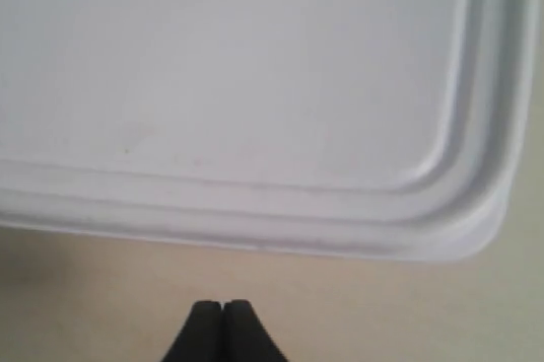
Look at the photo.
Distance from the jaw tips to the white container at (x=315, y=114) along the approach axis?
Answer:
2.9 inches.
Is the white container leftward or rightward of the gripper?
Answer:
Right.
In the picture from the camera on the wrist, what's the up/down difference between the white container and the gripper's direction line?
Answer:
Up by 1.6 inches.
